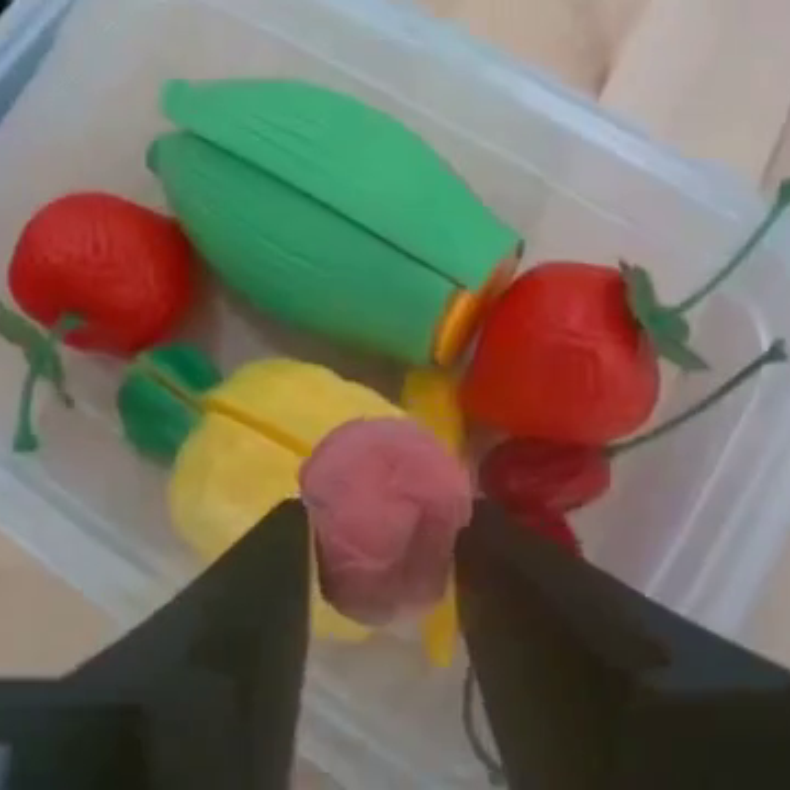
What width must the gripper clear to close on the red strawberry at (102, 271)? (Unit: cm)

About 4.0cm.

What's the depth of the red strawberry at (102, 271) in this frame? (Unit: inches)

About 6.1in.

